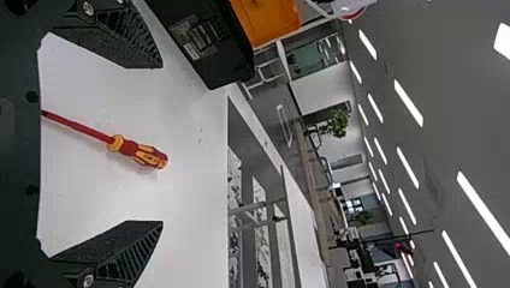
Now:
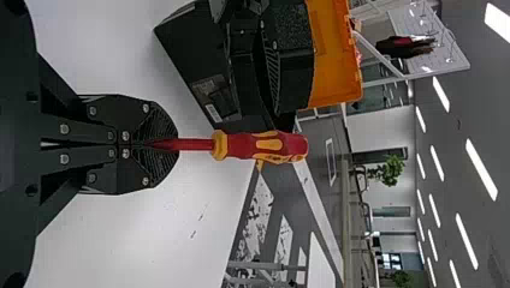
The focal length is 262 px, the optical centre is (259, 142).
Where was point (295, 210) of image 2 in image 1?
[262, 171]
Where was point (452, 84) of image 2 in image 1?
[374, 31]
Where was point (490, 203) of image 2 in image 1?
[419, 129]
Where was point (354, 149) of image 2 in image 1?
[303, 112]
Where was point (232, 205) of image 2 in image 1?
[220, 127]
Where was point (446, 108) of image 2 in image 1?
[374, 56]
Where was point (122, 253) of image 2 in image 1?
[160, 141]
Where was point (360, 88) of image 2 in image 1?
[298, 19]
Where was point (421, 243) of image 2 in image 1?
[375, 182]
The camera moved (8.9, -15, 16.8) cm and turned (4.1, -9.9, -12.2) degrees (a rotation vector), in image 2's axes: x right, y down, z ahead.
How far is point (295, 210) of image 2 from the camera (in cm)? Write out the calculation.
Match in image 1: (262, 171)
Lens distortion: small
With the camera's turn undone = (262, 171) rotated by (-4.1, 9.9, 12.2) degrees = (299, 196)
Shift in y = 196 - 210 = -14 px
Pixels from centre = 196 - 142 = 54 px
Depth = (focal length * move down - pixels from centre * move ahead) / shift = (262 * (-15) - 54 * 16.8) / (-14) = (-3930 - 907.2) / (-14) = -4837.2 / (-14) = 345.5 cm
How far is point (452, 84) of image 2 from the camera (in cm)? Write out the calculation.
Match in image 1: (374, 31)
Lens distortion: small
With the camera's turn undone = (374, 31) rotated by (-4.1, 9.9, 12.2) degrees = (450, 76)
Shift in y = 76 - 84 = -8 px, too small to triangulate
Depth ≈ 522.7 cm
